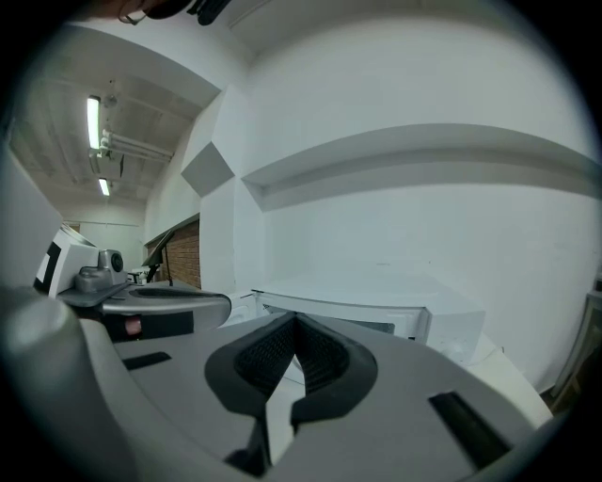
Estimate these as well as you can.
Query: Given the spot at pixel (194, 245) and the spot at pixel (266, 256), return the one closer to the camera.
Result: the spot at pixel (266, 256)
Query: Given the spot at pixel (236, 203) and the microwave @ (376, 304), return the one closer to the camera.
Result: the microwave @ (376, 304)
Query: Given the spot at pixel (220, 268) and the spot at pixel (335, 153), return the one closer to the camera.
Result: the spot at pixel (335, 153)
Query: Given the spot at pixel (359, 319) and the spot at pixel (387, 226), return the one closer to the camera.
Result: the spot at pixel (359, 319)
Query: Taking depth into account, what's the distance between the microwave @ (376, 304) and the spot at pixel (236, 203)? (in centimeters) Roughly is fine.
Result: roughly 65 cm
